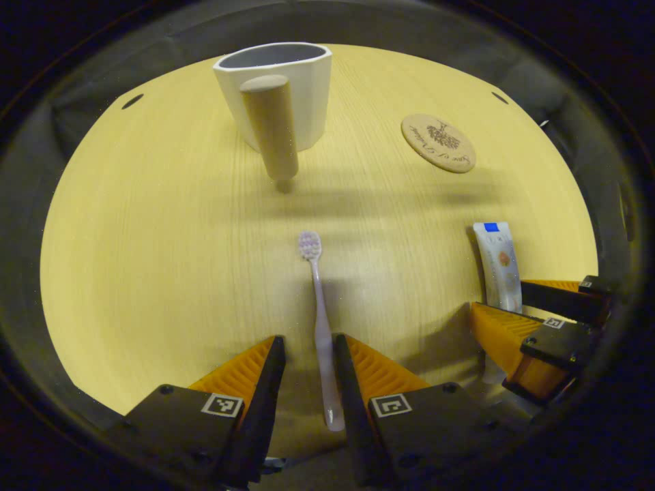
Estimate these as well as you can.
From the camera, how far is the spot at [349, 233]? 16.4 cm
Are the camera and the spot at [212, 251] separated by more than 40 cm? No
How far into the scene is the spot at [301, 341], counting from the camera? 14.2 cm
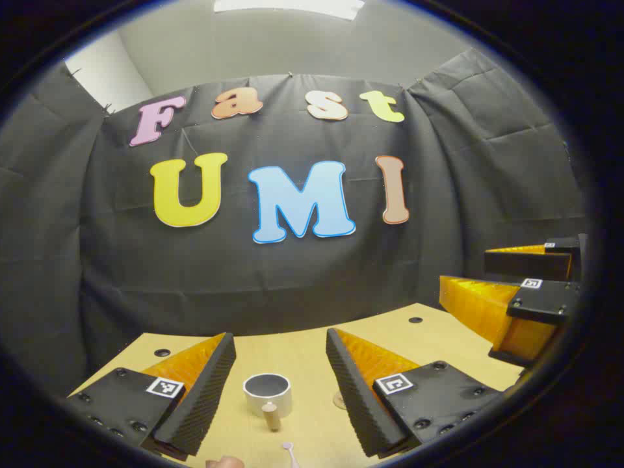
From the camera, how far is the spot at [344, 284]? 74.1 cm
Are the camera and the spot at [263, 326] separated by more than 120 cm? No
How far into the scene is the spot at [258, 350], counting from the camera? 53.7 cm
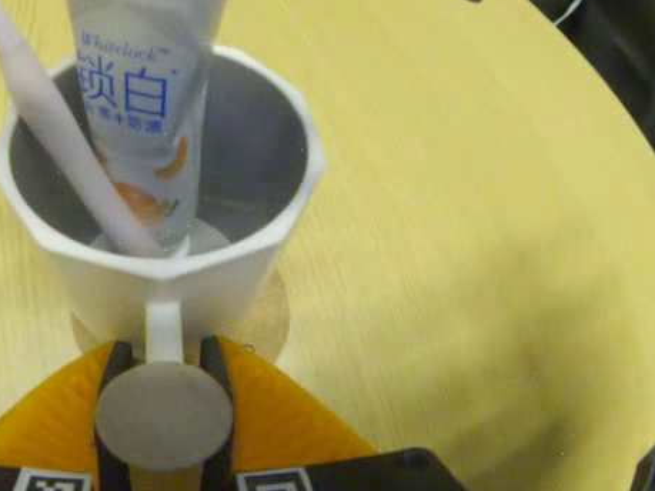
From the camera, how far is the spot at [263, 253]? 10.8 cm
Are the camera and the spot at [149, 171] separated by more than 9 cm? Yes
How far into the scene is the spot at [517, 307], counting from the camera? 29.5 cm
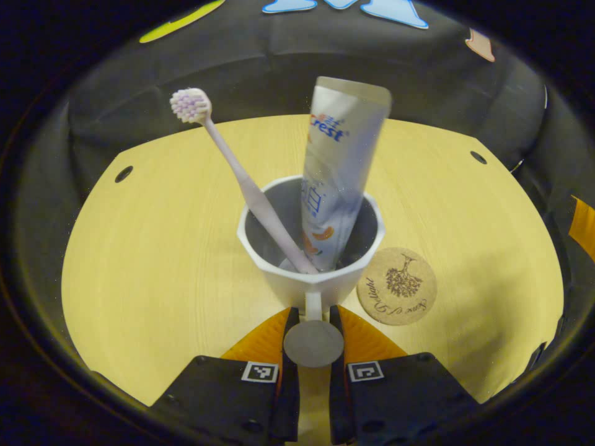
From the camera, how far is the spot at [349, 339]? 8.9 cm
Are the camera and the spot at [283, 119] separated by more than 90 cm? No
How far into the scene is the spot at [191, 324], counting from the camera? 17.2 cm
